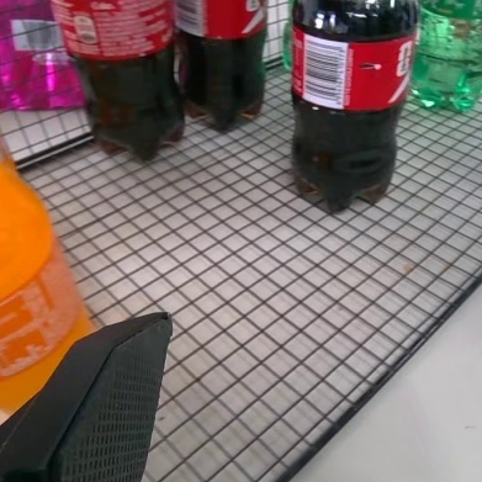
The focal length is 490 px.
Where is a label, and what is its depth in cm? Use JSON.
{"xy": [338, 74], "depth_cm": 22.2}
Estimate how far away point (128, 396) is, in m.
0.080
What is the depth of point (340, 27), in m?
0.210
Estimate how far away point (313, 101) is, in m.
0.236
